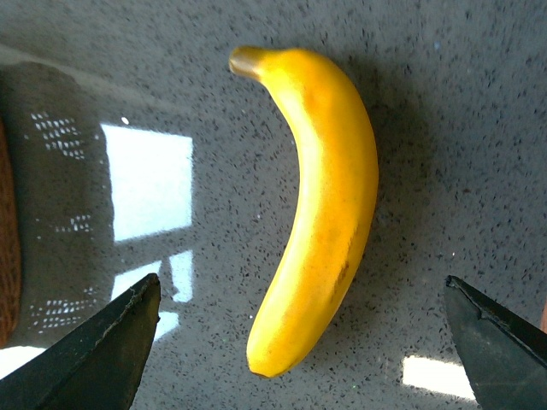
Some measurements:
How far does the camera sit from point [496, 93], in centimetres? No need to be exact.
16 centimetres, roughly.
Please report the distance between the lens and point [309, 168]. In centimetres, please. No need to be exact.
Maybe 16 centimetres.
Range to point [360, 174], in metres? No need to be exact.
Approximately 0.16 metres.
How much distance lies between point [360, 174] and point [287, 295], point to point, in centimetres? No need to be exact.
Just about 7 centimetres.
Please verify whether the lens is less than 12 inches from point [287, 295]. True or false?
true
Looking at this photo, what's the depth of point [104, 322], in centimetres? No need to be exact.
Depth: 7 centimetres.
